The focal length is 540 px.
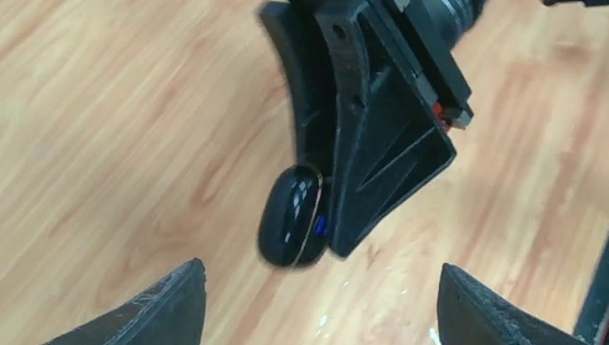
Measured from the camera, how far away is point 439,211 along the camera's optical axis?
516 millimetres

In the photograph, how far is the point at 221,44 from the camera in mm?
550

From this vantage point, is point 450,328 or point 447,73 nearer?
point 450,328

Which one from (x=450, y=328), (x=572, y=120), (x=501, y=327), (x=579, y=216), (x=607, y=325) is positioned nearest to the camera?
(x=501, y=327)

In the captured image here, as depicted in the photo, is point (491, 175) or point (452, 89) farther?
point (491, 175)

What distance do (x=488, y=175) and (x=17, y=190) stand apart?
1.433ft

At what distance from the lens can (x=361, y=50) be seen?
0.738 ft

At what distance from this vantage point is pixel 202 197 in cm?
48.4

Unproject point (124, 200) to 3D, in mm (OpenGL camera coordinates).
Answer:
(-156, -25, -472)

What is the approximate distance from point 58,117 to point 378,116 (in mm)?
354

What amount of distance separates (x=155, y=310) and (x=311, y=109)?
18.1 cm

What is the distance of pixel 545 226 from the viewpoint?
0.528m

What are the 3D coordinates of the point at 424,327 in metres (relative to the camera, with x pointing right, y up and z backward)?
(0.108, -0.139, -0.470)

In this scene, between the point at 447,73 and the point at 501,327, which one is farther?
the point at 447,73

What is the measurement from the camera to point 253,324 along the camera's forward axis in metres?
0.448

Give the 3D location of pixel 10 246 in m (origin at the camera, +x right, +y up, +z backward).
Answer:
(-0.239, -0.061, -0.442)

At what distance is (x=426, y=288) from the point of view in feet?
1.586

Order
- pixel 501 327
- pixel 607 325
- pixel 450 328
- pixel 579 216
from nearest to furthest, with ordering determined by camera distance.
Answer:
pixel 501 327 → pixel 450 328 → pixel 607 325 → pixel 579 216

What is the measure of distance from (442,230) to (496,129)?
0.445ft

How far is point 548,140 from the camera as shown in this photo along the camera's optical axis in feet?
1.872

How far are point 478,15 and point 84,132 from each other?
0.360m

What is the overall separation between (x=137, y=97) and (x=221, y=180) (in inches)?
4.45

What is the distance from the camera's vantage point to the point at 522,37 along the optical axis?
0.621m
